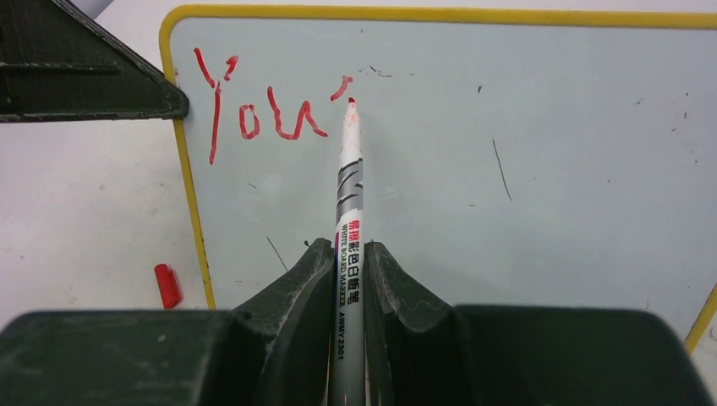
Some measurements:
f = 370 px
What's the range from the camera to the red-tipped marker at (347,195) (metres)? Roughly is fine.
Approximately 0.14m.
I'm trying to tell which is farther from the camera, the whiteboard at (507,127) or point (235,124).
Point (235,124) is deeper.
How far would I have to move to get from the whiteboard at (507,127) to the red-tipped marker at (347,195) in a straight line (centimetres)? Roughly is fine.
Approximately 9cm.
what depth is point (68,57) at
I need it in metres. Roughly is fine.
It's about 0.17m away.
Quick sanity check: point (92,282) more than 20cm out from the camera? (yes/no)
yes
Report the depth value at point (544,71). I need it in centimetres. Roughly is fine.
About 16cm from the camera.
